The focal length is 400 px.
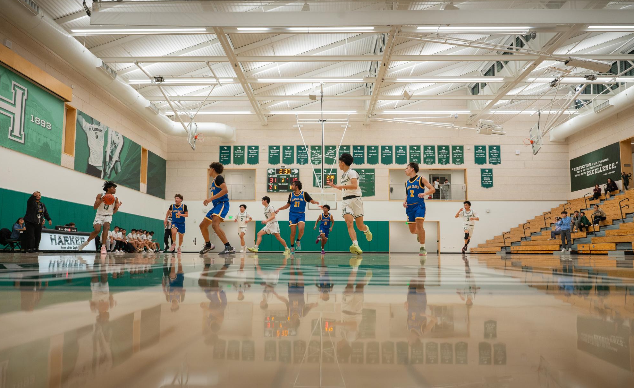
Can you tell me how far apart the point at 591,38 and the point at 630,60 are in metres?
2.35

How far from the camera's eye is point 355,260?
20.5ft

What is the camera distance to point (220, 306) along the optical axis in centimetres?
130

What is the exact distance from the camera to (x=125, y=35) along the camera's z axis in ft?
42.8

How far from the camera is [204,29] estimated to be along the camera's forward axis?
1214 centimetres

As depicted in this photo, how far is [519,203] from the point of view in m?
22.2

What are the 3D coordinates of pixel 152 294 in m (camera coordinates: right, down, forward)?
(-0.67, 0.41, 1.62)

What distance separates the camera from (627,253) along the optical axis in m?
12.3

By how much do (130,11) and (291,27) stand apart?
4.68 metres

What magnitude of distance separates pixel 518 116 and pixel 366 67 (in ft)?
34.2

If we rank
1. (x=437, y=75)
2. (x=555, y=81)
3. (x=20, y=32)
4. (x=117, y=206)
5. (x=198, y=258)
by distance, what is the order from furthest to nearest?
(x=437, y=75), (x=555, y=81), (x=20, y=32), (x=117, y=206), (x=198, y=258)

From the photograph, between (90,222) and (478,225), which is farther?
(478,225)

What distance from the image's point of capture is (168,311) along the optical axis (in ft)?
3.86

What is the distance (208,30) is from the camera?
476 inches

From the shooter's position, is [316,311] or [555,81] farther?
[555,81]

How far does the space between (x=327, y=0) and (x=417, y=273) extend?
32.7ft

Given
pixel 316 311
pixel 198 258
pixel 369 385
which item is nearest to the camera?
pixel 369 385

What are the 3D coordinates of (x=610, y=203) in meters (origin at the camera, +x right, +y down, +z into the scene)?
(12.69, 0.43, 17.32)

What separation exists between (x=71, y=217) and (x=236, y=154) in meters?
9.92

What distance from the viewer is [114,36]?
13.5 metres

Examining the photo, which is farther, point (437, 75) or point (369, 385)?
point (437, 75)

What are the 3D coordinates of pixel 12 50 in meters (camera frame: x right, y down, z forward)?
(-8.91, -4.19, 11.73)

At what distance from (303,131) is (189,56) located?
961 cm
